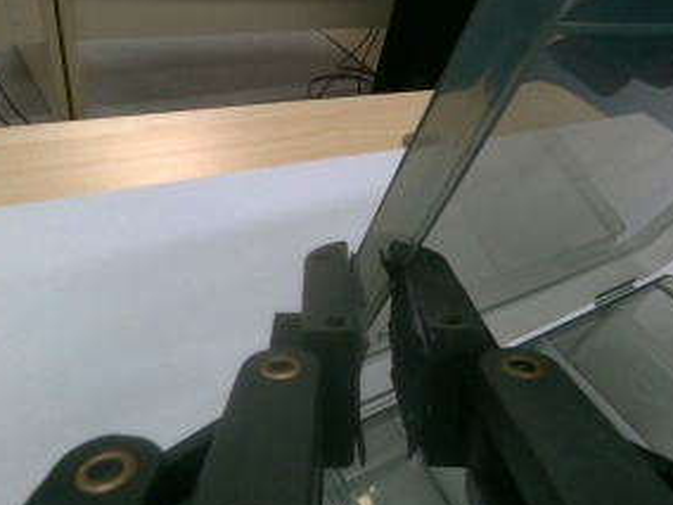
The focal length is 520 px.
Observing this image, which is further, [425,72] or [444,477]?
[425,72]

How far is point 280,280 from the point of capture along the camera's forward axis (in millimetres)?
241

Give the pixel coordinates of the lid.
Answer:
(586, 122)

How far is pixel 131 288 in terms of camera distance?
0.716 ft

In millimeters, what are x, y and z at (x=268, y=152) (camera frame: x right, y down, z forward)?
(-47, -69, 355)

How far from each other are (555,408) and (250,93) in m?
1.83

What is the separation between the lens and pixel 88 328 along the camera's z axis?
199 millimetres

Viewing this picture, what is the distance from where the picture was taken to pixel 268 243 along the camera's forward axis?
0.845 ft

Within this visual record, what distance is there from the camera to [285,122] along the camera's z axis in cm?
38.9

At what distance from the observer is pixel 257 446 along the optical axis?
58 millimetres

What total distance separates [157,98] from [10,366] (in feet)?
5.25

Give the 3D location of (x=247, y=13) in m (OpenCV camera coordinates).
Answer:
(-0.259, -0.695, 1.482)

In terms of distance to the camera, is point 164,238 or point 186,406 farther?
point 164,238

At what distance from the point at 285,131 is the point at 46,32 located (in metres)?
1.14

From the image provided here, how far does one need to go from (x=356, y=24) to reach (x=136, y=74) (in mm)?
756

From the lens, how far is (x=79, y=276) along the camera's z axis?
21.6cm

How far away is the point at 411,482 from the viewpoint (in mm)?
176

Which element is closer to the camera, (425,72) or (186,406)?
(186,406)
